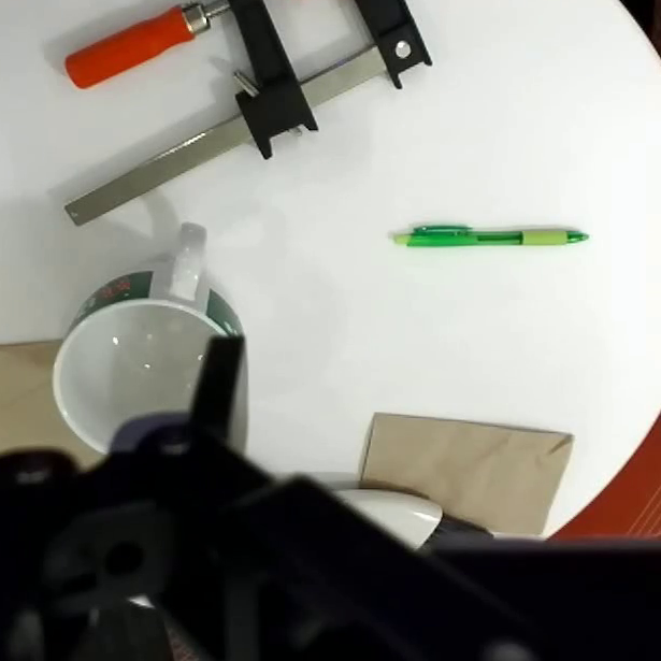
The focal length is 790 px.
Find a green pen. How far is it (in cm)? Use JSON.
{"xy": [490, 239], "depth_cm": 55.6}
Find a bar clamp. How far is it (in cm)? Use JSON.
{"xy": [275, 106], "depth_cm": 49.3}
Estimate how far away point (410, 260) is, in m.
0.564
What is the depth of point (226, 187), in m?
0.532
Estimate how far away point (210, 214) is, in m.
0.540
